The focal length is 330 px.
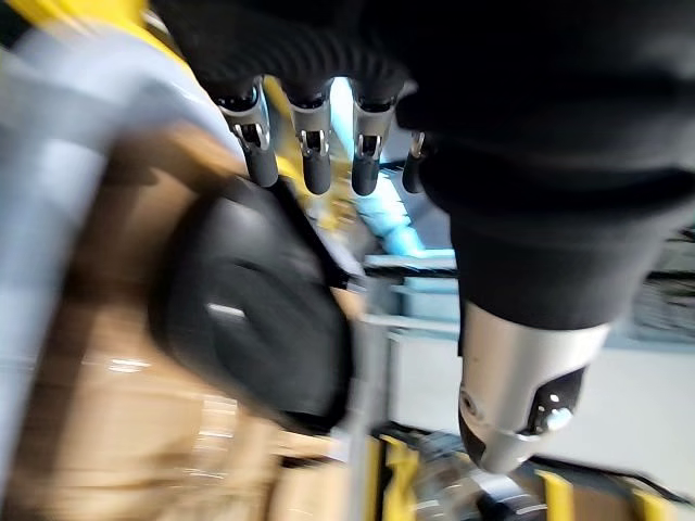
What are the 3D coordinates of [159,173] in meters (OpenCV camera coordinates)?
(-0.110, -0.054, 0.185)

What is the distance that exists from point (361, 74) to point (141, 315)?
16.1cm

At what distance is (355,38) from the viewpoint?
6.5cm

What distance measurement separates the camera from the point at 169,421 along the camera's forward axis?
0.174 m

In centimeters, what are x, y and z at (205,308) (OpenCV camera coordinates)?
(-8.9, 2.3, 19.6)

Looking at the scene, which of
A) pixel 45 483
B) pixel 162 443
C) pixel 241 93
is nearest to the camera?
pixel 241 93

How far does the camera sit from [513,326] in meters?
0.074

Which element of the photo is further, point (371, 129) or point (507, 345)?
point (371, 129)

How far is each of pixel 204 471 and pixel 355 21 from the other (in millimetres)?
226

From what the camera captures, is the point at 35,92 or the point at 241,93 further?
the point at 35,92

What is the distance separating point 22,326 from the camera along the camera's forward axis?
0.442 ft

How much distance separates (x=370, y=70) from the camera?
0.238 ft

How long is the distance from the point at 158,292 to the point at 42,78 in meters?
0.110

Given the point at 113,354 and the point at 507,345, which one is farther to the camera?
the point at 113,354

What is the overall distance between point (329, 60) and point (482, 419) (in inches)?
4.13

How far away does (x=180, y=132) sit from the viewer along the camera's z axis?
0.195 metres

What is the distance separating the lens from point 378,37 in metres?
0.061

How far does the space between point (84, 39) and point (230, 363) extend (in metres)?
0.187

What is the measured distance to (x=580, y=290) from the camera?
2.53 inches

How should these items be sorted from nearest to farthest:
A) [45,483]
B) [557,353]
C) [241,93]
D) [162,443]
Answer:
1. [557,353]
2. [241,93]
3. [45,483]
4. [162,443]

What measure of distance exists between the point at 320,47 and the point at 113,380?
16.9 centimetres

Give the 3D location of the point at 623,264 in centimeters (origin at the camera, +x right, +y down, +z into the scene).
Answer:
(4.9, -0.1, 6.1)

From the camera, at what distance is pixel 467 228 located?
0.229ft
